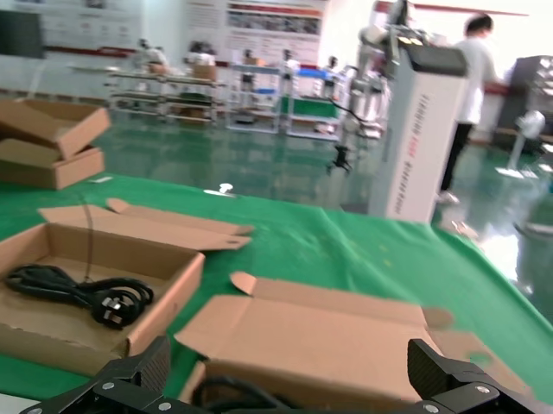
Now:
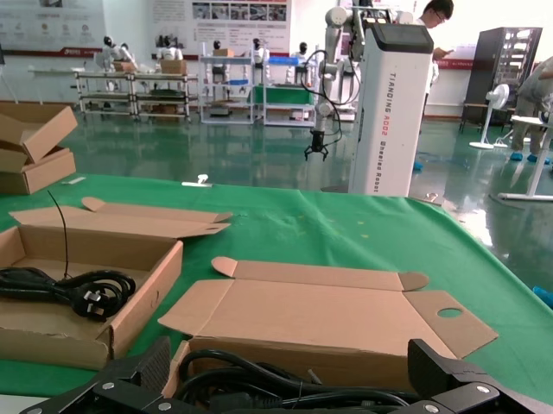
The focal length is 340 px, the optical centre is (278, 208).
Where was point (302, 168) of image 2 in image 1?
[322, 181]
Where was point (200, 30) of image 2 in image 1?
[233, 38]
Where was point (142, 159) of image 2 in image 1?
[164, 159]
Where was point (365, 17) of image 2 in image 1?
[400, 37]
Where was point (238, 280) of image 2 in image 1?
[257, 299]
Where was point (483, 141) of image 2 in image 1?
[510, 168]
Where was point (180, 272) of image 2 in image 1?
[198, 285]
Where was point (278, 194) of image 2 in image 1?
[301, 210]
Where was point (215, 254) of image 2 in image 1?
[234, 268]
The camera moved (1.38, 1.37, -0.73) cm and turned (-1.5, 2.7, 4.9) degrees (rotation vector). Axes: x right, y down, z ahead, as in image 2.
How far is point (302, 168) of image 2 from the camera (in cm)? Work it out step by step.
In image 1: (322, 181)
Lens distortion: small
Without the rotation = (322, 181) rotated by (1.5, -2.7, -4.9) degrees = (303, 169)
Parallax in x = 303 - 302 = 1 px, too small to triangulate
Depth by eye ≈ 331.9 cm
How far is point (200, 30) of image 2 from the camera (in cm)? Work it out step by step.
In image 1: (233, 38)
Lens distortion: small
Without the rotation = (233, 38) rotated by (1.5, -2.7, -4.9) degrees = (201, 31)
Parallax in x = 201 - 200 = 1 px, too small to triangulate
Depth by eye ≈ 541.9 cm
